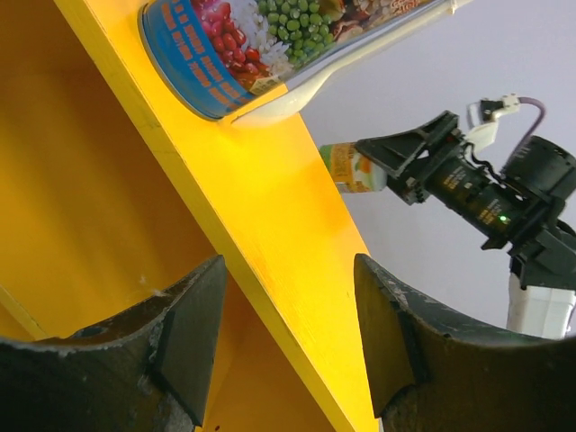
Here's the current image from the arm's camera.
1. If I nudge the pale-lidded can seen at (355, 173) horizontally to increase its separation from the gripper, does it move right or left?
A: right
B: left
A
2. Suppose the tall can seen at (220, 53) and the pale-lidded can seen at (355, 173) were aligned directly in front of the lens, one behind the other. Which would be hidden, the tall can seen at (220, 53) or the pale-lidded can seen at (355, 173)?
A: the pale-lidded can
B: the tall can
A
3. To make the tall can seen at (220, 53) as far from the camera as the pale-lidded can seen at (355, 173), which way would the tall can seen at (220, 53) need to move, away from the camera or toward the camera?
A: toward the camera
B: away from the camera
B
4. With pixel rows counted downward from the top edge, which has the larger row number, the tall can seen at (220, 53) or the pale-lidded can seen at (355, 173)?
A: the tall can
B: the pale-lidded can
B
